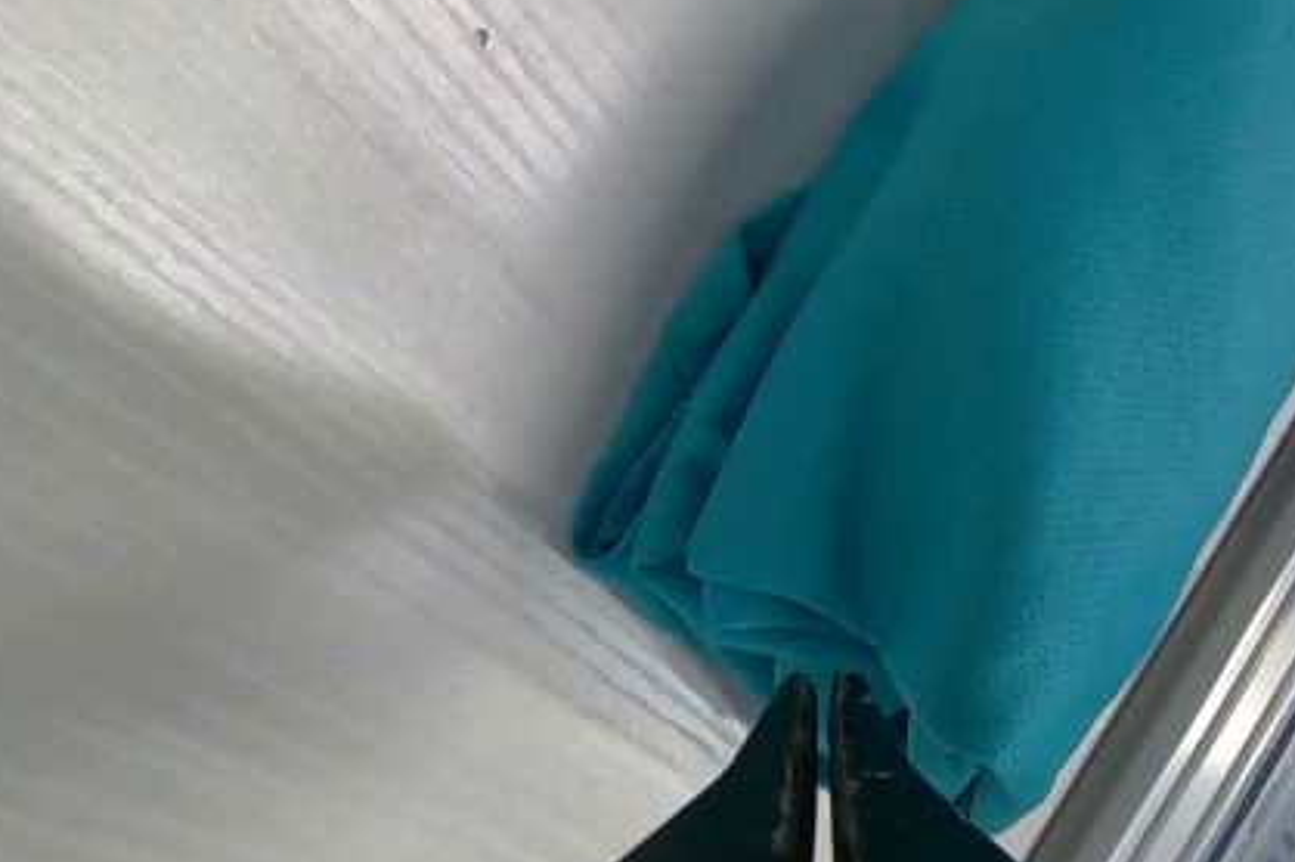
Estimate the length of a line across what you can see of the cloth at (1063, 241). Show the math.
Actual size ≈ 8.0 cm
Endpoints: (857, 118), (1293, 378)
Apparent size = sqrt((1293 - 857)^2 + (378 - 118)^2) = 508 px
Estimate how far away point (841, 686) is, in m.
0.142
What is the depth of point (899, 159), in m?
0.177
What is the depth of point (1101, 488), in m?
0.162
